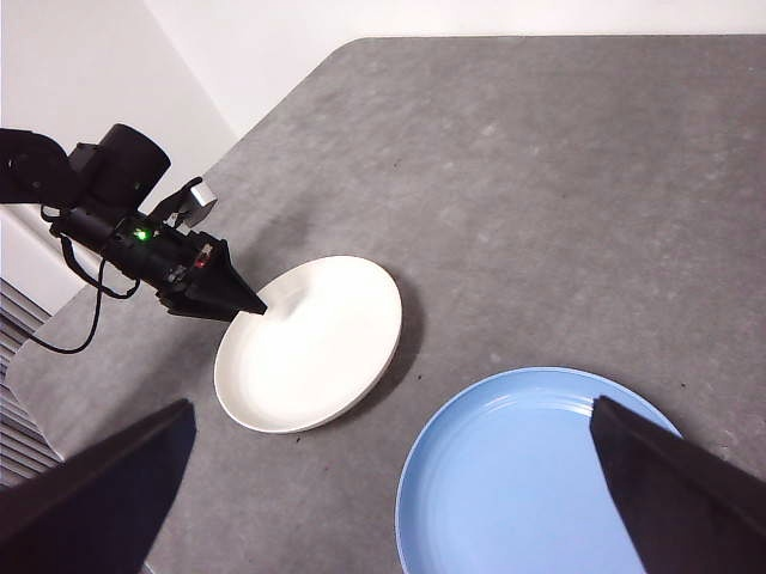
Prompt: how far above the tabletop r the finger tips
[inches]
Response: 11.3 inches

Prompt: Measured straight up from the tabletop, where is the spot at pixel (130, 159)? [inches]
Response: 8.3 inches

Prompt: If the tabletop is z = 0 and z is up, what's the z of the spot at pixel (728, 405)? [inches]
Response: 0.0 inches

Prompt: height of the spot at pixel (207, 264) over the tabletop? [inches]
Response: 4.5 inches

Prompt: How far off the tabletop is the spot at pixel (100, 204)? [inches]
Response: 7.8 inches

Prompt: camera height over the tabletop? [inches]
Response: 15.5 inches

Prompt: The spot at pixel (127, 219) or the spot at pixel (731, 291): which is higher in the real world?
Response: the spot at pixel (127, 219)

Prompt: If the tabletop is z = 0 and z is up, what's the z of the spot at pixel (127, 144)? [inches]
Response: 8.6 inches

